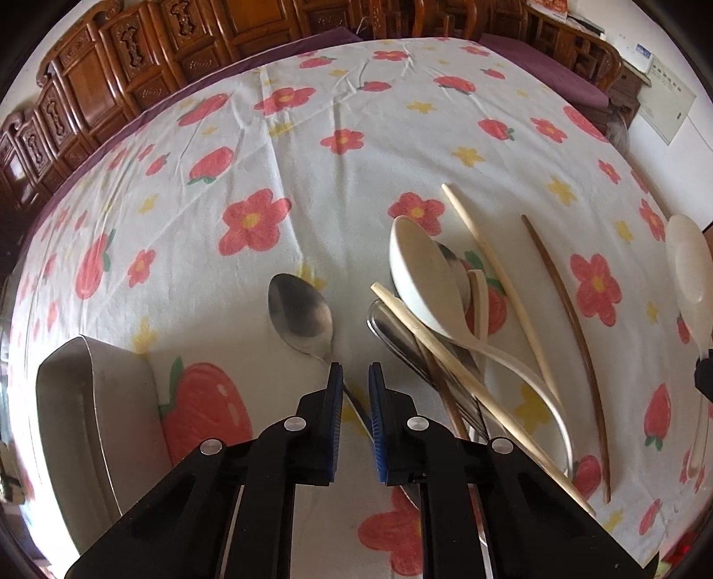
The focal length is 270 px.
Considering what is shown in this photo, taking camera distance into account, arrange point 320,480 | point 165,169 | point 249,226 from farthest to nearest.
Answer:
point 165,169
point 249,226
point 320,480

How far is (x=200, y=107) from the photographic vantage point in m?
0.265

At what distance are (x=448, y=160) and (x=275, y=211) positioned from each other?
132 millimetres

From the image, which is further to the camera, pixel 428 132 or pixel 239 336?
pixel 428 132

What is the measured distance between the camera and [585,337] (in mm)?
125

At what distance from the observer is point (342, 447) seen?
0.121 meters

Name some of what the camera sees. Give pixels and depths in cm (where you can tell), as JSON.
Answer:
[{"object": "metal spoon", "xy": [301, 314], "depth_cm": 14.0}, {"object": "cream ladle", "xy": [424, 276], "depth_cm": 10.9}, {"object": "dark chopstick", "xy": [578, 327], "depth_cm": 12.7}, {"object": "grey metal tray", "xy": [67, 401]}]

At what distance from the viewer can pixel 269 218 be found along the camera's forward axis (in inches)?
6.76

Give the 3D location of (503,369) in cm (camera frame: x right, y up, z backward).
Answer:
(7.7, -3.5, -12.6)

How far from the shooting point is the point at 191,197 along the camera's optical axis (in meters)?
0.192

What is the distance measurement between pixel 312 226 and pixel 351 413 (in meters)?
0.112

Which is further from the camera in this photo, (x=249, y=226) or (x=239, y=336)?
(x=249, y=226)

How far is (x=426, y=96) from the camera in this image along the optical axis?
8.43 inches

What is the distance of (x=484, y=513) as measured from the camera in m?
0.053

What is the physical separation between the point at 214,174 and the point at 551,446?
1.032 ft

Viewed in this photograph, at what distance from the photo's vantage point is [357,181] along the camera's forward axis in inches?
6.92

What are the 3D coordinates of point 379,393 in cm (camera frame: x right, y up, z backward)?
(0.9, -3.3, -9.6)

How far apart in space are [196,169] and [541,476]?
307 mm
